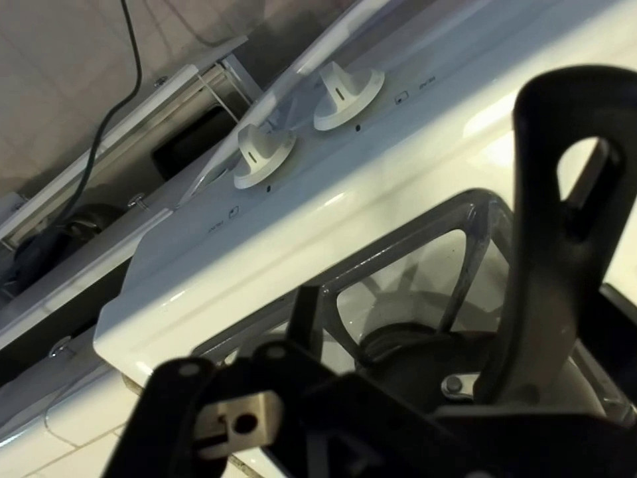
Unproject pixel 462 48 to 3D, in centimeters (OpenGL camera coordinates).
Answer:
(8.6, 11.5, -28.6)

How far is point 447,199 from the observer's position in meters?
0.282

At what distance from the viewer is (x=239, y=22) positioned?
3.706ft

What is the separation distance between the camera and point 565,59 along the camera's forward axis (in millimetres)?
234

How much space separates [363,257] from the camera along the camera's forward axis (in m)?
0.306

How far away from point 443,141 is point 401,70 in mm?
84

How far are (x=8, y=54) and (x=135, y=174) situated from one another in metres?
0.438

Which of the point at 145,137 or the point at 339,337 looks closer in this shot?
the point at 339,337

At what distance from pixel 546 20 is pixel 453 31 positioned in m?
0.074

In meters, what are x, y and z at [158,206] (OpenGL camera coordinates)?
(-0.202, 0.042, -0.643)

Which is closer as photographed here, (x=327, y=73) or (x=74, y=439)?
(x=327, y=73)

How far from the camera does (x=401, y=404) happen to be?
0.089 metres

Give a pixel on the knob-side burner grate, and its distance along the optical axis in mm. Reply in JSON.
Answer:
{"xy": [399, 245], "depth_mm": 298}

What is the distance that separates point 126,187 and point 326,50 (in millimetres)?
923

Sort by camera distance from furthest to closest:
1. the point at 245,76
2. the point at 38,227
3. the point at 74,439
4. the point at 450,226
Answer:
the point at 38,227 > the point at 245,76 > the point at 74,439 > the point at 450,226

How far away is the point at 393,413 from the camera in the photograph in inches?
3.39

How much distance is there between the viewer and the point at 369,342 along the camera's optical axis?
14.36 inches

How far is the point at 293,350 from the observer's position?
0.117m
